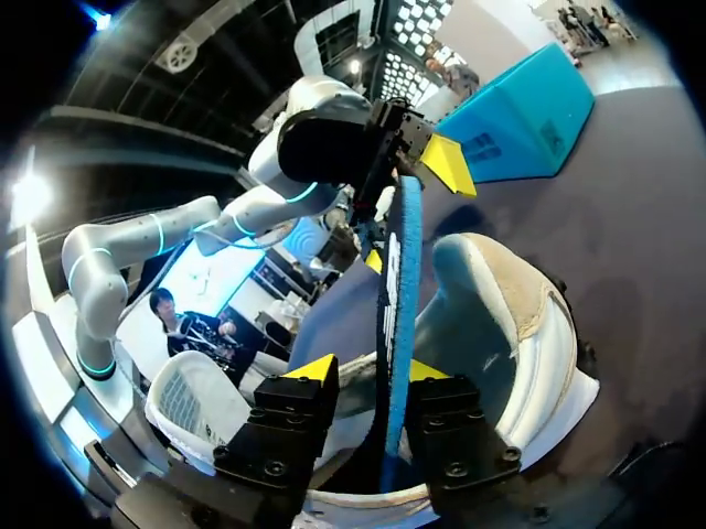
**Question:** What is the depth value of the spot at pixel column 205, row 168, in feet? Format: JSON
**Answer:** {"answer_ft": 14.6}

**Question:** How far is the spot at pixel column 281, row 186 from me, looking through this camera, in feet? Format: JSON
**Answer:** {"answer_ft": 1.1}

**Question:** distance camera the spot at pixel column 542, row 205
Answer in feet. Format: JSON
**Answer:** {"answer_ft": 0.7}

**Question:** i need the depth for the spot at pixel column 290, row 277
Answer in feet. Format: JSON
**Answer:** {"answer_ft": 14.2}

